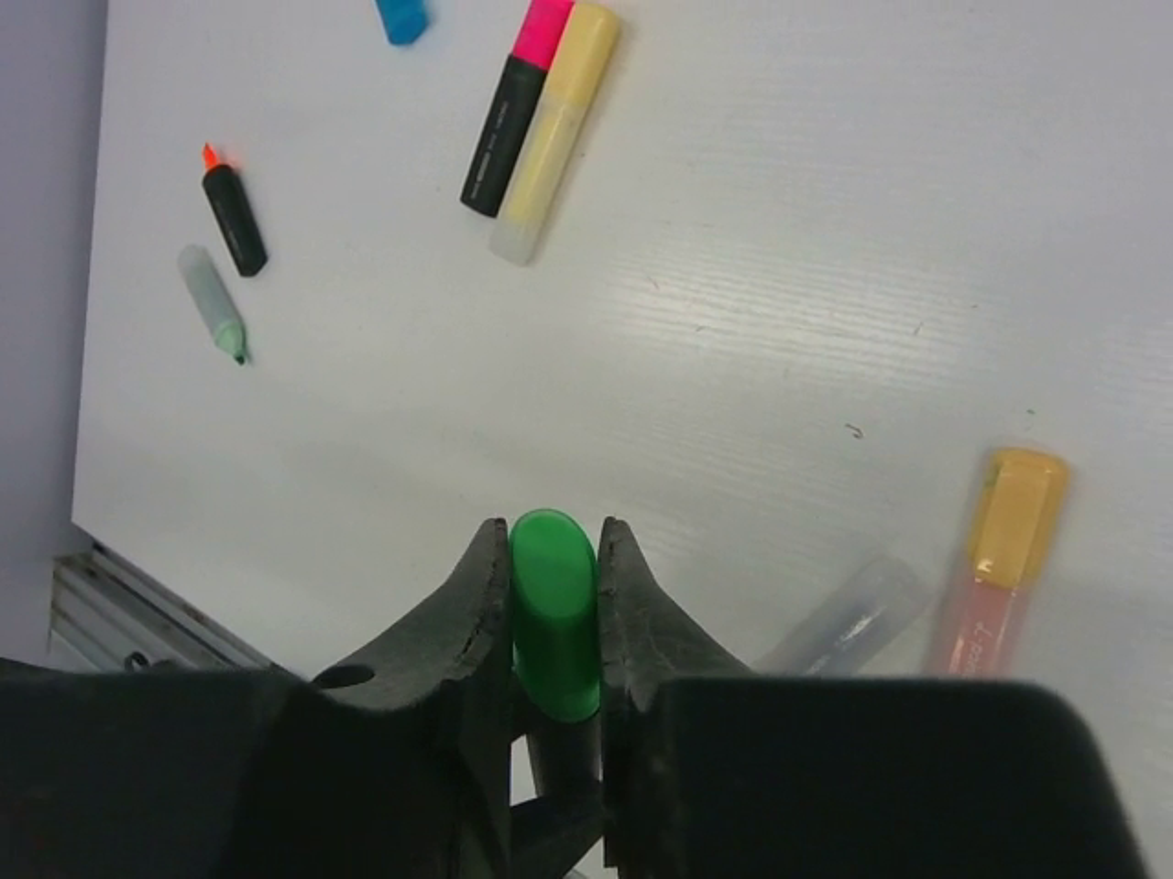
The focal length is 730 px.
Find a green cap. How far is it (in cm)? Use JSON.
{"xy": [556, 568], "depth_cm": 12.7}
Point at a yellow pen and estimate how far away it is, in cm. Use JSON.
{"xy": [592, 28], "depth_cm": 31.0}
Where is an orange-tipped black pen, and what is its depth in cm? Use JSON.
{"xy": [222, 182], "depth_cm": 46.7}
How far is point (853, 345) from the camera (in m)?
0.272
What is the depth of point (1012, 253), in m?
0.242
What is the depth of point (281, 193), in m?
0.456
